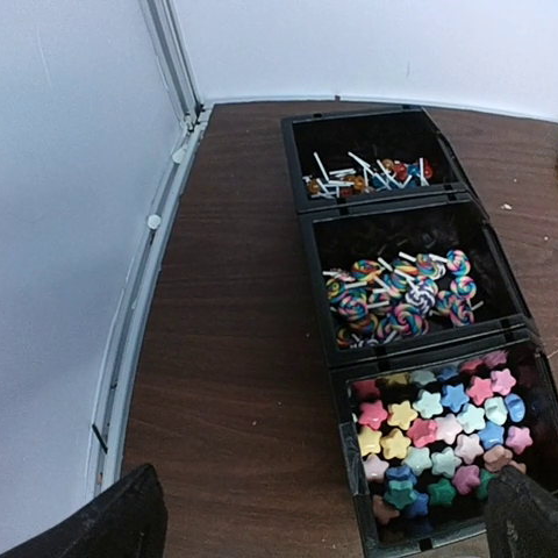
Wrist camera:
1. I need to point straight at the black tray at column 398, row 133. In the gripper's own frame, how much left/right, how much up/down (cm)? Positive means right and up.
(7.4, 8.0)
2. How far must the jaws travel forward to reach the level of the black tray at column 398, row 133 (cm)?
34.6
